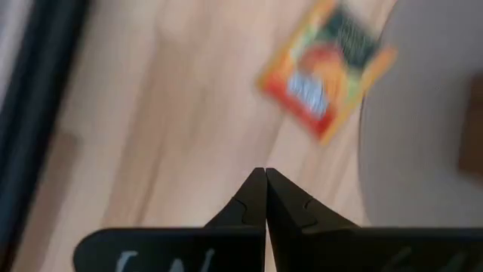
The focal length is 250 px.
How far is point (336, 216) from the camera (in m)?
0.064
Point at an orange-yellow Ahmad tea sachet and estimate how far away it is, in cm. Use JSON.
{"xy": [321, 75], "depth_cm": 15.5}
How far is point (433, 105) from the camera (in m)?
0.174
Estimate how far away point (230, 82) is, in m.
0.152
